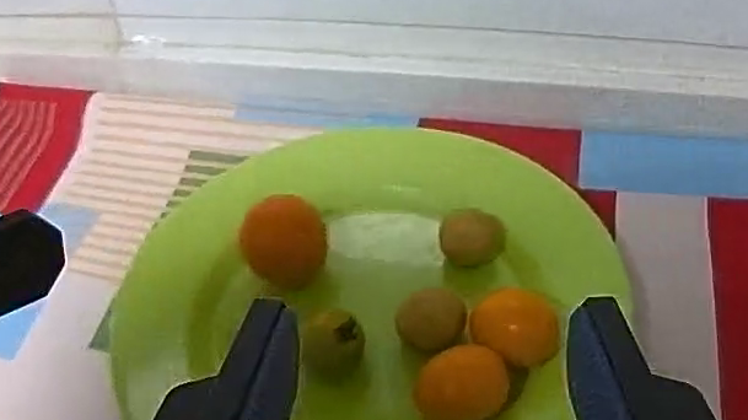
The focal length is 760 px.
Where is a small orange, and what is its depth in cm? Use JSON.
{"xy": [281, 236], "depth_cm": 31.4}
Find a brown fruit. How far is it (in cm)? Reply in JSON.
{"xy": [431, 319], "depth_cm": 28.9}
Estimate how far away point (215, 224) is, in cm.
34.7
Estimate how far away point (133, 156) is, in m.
0.41
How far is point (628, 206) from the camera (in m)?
0.36
